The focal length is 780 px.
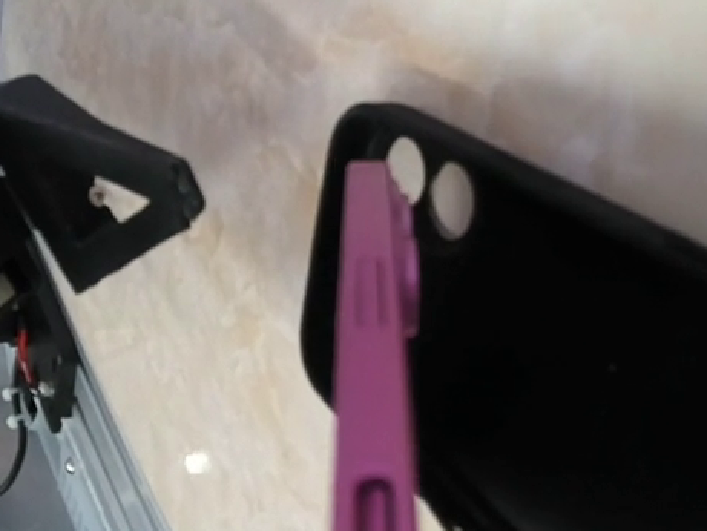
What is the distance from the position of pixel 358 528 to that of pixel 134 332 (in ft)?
0.940

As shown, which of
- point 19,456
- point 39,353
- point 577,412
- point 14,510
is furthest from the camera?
point 14,510

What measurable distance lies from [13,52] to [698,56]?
50.0 cm

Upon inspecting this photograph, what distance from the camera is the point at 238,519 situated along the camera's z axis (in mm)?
265

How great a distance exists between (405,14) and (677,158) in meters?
0.077

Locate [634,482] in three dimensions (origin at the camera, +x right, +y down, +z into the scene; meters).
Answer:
(0.048, 0.037, 0.127)

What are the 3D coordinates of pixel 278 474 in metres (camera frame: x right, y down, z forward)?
(-0.023, 0.065, 0.238)

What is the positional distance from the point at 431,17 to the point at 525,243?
0.184 feet

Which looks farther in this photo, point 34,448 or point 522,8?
point 34,448

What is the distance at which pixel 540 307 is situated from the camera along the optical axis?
0.144 m

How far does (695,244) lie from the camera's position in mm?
119

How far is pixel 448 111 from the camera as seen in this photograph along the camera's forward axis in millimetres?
164

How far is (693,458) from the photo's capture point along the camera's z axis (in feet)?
0.384

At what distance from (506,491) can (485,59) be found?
88 millimetres

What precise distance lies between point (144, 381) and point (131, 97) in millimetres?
121

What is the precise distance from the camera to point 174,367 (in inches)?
11.83

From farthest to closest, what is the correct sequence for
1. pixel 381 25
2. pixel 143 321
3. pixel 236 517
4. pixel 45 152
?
pixel 143 321 → pixel 236 517 → pixel 45 152 → pixel 381 25

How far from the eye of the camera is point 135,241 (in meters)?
0.208

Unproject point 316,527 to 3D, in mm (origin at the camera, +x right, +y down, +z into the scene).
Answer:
(-11, 76, 222)

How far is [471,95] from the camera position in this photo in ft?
0.520

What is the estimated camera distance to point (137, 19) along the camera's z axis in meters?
0.309

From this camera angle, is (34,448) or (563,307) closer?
(563,307)

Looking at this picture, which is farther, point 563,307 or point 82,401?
point 82,401
